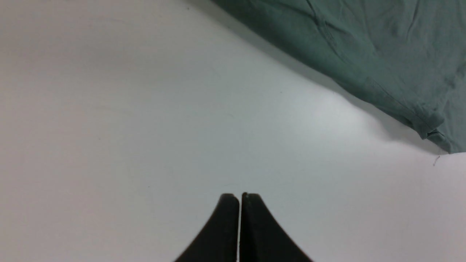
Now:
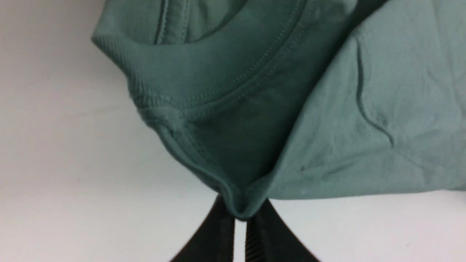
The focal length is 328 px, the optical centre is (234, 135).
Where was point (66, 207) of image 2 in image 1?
out of view
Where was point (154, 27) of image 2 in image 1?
out of view
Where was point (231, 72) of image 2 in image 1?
out of view
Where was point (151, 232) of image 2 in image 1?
out of view
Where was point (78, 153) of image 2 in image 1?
out of view
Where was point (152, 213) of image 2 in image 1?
out of view
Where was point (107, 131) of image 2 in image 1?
out of view
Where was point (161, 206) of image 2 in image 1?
out of view
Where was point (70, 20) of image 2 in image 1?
out of view
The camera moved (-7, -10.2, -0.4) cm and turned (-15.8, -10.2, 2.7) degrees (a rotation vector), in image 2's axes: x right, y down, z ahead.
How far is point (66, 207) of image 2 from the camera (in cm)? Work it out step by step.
Same point in image 1: out of view, so can't triangulate
Depth ≈ 14.7 cm
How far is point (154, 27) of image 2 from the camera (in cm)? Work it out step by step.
Same point in image 1: out of view, so can't triangulate
Depth ≈ 15.3 cm
